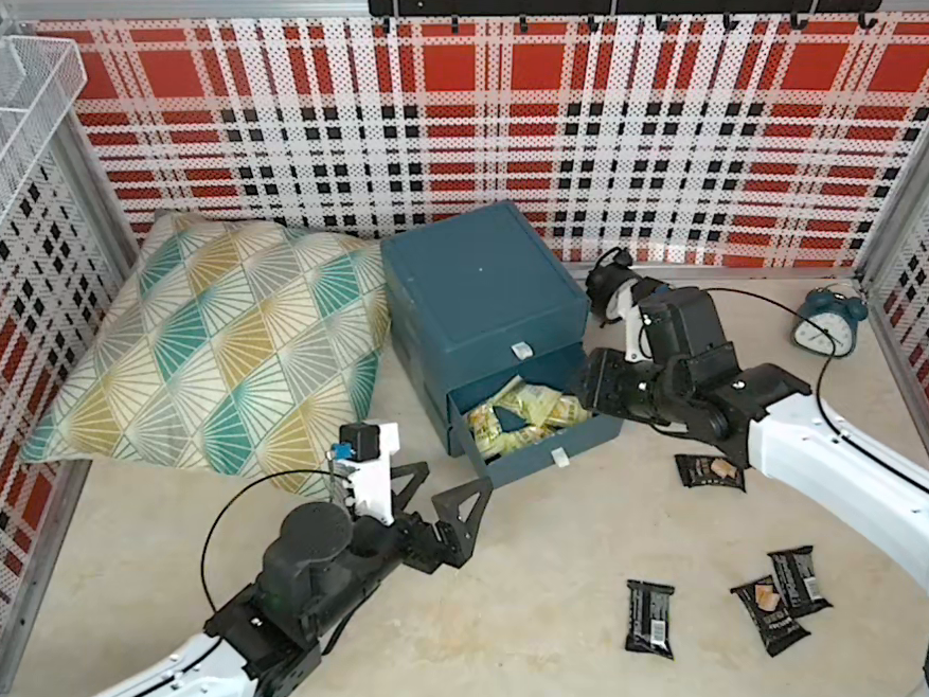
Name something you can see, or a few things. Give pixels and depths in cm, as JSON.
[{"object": "patterned green yellow pillow", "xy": [253, 350], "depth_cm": 94.6}]
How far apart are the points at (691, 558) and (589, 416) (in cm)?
20.7
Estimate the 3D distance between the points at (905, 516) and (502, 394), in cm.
53.7
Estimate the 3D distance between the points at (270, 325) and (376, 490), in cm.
34.8
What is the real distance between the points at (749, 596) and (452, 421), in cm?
39.7
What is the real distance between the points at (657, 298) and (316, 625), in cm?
41.7
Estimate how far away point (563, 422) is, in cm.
95.4
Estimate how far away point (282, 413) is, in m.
0.912
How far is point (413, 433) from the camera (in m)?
1.063
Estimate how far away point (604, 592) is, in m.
0.910
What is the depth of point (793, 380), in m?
0.635
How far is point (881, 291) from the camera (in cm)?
126.3
